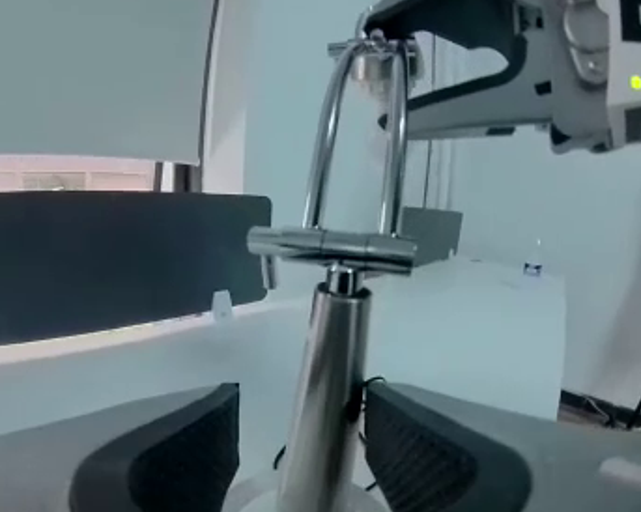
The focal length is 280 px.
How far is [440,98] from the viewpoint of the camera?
5.25 inches

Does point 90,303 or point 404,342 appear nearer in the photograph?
point 90,303

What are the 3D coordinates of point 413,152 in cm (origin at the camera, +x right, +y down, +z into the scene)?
(43.9, -48.6, 124.0)

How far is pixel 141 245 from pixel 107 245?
0.057 meters

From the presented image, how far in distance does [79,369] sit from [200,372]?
0.192m

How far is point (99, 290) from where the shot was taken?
397mm

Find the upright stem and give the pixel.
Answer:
[313,402]

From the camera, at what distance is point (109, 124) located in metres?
0.545

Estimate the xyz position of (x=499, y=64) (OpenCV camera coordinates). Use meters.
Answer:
(1.008, -1.067, 1.236)

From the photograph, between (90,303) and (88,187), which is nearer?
(90,303)

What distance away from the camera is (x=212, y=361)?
0.415 meters

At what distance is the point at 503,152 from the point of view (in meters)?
1.323

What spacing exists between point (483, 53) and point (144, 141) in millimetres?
1758

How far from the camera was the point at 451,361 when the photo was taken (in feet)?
1.511

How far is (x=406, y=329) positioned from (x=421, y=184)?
3.215 feet

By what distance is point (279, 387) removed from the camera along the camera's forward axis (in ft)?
1.223

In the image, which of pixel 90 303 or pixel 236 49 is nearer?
pixel 90 303

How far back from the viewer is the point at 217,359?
16.61 inches
